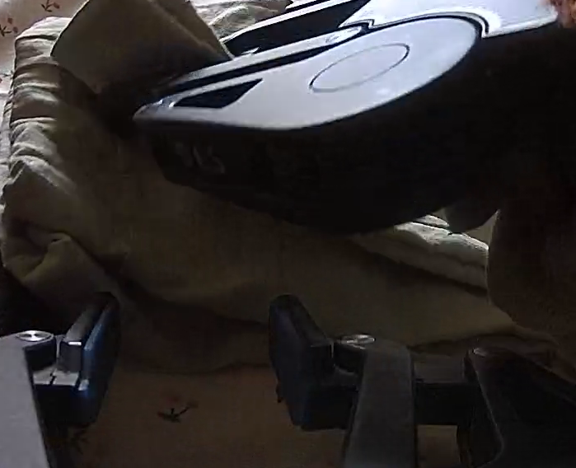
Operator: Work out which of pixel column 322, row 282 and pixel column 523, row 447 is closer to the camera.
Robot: pixel column 523, row 447
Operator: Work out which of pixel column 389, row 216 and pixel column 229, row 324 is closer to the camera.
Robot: pixel column 389, row 216
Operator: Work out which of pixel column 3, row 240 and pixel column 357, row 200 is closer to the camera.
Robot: pixel column 357, row 200
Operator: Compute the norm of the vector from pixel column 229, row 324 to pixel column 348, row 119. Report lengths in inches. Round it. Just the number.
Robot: 4
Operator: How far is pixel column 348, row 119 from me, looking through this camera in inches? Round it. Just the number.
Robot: 3
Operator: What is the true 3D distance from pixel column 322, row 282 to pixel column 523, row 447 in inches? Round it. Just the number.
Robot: 4
